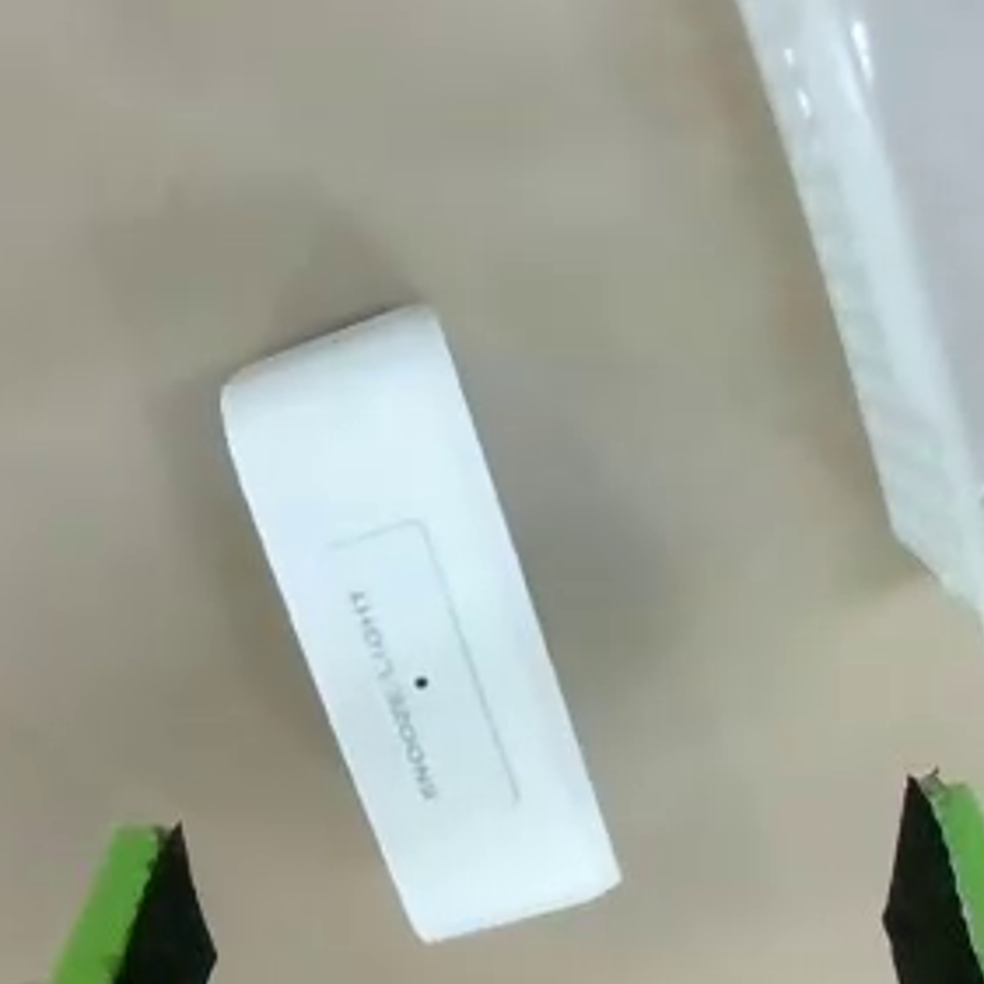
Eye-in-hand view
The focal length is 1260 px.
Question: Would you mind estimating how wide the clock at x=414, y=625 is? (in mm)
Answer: Best guess: 47 millimeters.

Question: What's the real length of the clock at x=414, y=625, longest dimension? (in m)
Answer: Maybe 0.134 meters.

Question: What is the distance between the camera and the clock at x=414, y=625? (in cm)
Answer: 25.3 centimeters or so.

